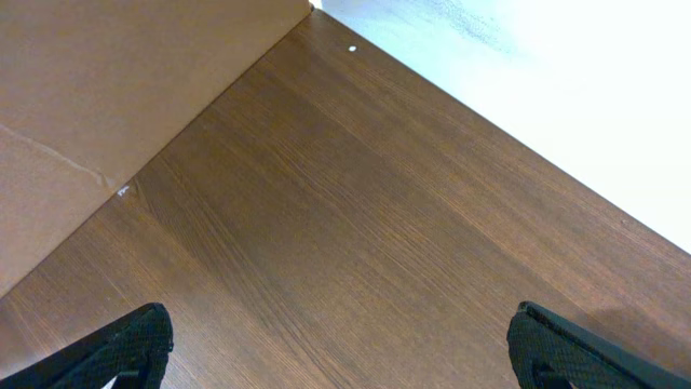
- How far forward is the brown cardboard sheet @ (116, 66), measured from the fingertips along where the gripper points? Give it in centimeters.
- approximately 34.5 centimeters
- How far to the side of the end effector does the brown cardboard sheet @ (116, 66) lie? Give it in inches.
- 10.3 inches to the left
